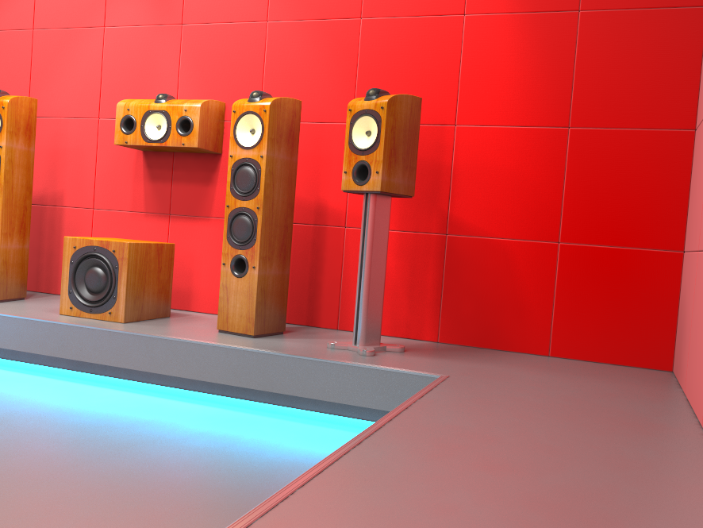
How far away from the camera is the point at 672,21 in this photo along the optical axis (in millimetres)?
2889

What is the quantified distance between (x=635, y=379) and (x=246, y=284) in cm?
160

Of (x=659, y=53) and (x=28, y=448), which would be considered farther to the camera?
(x=659, y=53)

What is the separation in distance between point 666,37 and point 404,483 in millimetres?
2389

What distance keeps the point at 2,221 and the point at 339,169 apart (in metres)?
1.67

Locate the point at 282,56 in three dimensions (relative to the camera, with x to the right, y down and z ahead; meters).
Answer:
(-0.34, -1.03, 3.51)

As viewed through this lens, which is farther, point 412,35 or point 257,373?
point 412,35

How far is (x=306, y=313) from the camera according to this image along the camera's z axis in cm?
348

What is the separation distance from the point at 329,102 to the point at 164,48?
1.01 metres

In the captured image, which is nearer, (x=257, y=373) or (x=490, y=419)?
(x=490, y=419)

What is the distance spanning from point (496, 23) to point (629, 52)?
0.59 m

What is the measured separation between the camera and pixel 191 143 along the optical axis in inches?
135

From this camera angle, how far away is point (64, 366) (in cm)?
326

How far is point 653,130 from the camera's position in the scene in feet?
9.58

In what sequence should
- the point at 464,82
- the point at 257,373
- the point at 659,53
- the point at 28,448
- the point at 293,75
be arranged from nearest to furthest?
the point at 28,448
the point at 257,373
the point at 659,53
the point at 464,82
the point at 293,75

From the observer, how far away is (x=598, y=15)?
2988 millimetres

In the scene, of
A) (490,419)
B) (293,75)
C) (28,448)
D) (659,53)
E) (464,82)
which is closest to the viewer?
(490,419)

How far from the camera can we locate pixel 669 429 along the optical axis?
1917 mm

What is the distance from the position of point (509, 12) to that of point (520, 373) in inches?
63.3

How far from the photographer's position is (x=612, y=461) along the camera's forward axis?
5.19 feet

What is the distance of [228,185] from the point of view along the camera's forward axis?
3.04 metres

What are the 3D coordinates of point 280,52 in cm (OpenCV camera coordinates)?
(-35, -106, 351)

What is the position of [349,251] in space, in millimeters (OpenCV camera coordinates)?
(-9, -61, 3395)
